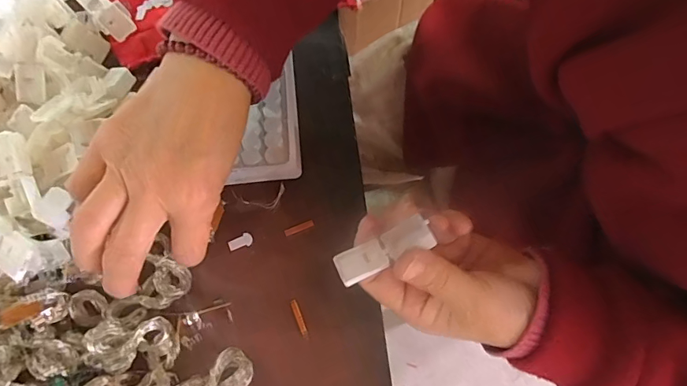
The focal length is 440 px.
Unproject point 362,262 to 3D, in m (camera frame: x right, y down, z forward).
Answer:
(0.011, 0.039, 0.245)

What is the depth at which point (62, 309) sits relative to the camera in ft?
0.932

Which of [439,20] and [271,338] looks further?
[439,20]

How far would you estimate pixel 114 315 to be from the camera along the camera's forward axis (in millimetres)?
296

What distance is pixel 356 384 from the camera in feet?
0.966

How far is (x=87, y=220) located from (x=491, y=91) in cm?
32.4

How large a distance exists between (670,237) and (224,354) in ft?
0.907

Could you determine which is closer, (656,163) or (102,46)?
(656,163)

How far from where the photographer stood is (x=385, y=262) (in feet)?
0.784

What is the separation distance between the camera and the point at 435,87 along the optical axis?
1.352 ft

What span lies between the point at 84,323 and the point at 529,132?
373mm

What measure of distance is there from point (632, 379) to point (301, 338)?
0.199 m

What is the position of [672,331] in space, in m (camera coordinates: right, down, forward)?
(0.189, 0.079, 0.254)

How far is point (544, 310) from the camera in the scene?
25.2cm

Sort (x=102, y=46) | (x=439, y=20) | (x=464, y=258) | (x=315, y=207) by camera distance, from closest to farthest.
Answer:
1. (x=464, y=258)
2. (x=315, y=207)
3. (x=102, y=46)
4. (x=439, y=20)

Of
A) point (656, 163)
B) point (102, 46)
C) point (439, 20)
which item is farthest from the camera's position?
point (439, 20)

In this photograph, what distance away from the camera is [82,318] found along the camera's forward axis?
0.972ft

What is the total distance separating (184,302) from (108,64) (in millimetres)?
206

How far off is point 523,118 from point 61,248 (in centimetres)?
36.6

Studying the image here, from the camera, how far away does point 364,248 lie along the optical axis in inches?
9.81

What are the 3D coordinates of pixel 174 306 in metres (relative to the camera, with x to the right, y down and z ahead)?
(-0.116, 0.078, 0.304)

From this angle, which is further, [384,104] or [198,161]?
[384,104]

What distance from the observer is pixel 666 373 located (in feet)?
0.804
